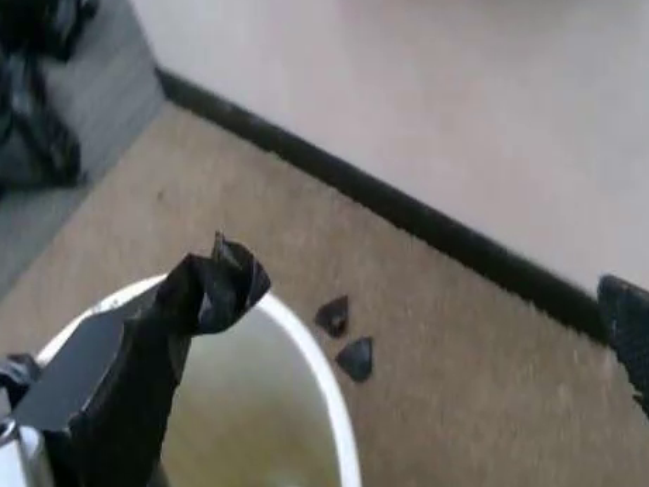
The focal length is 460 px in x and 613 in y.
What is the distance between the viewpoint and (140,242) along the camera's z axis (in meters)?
0.74

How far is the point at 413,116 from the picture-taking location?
50.4 cm

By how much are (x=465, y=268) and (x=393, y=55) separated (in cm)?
23.6

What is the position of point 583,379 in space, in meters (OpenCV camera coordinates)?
(0.296, 0.116, 0.501)

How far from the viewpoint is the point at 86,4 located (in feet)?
3.36

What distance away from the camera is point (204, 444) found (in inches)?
16.20

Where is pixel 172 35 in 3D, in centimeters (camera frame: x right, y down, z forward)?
(-24.0, -24.5, 74.5)

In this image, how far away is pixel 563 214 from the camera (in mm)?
447

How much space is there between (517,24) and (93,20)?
3.349 feet

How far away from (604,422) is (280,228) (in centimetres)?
46.2

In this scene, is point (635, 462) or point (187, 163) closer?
point (635, 462)

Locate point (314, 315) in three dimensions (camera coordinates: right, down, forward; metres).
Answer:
(-0.013, 0.074, 0.617)

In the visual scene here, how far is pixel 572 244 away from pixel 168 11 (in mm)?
605

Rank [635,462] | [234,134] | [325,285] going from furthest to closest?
1. [234,134]
2. [325,285]
3. [635,462]

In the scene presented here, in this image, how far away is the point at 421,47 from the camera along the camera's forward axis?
44.4 cm

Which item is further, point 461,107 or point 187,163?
point 187,163

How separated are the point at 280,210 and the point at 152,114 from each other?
0.34 meters

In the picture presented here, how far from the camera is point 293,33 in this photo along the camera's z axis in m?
0.55

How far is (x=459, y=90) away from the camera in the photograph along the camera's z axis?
0.44m

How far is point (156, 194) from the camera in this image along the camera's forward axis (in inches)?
31.08

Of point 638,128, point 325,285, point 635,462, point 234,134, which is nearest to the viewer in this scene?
point 638,128

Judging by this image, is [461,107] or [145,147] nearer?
[461,107]

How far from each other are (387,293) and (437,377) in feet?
0.36
